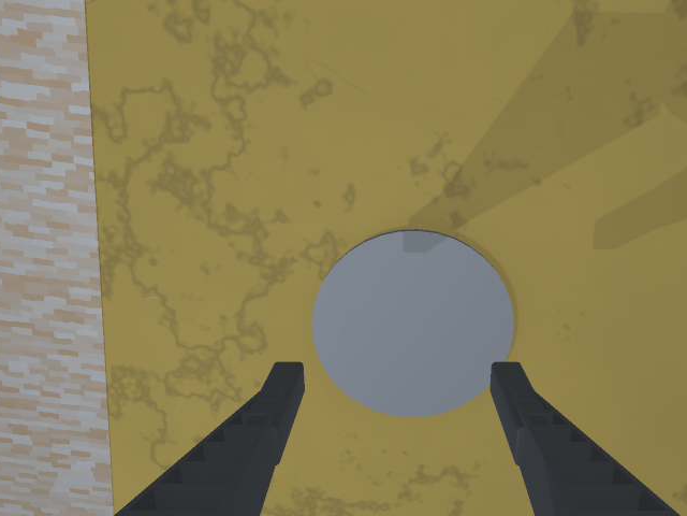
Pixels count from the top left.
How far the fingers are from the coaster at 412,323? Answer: 2.7 inches
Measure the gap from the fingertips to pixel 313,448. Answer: 4.9 inches
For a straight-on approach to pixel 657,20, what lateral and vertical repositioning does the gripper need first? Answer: right 4.4 inches; up 5.1 inches
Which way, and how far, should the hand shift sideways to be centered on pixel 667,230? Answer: right 5.1 inches
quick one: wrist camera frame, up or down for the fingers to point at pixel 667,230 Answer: up
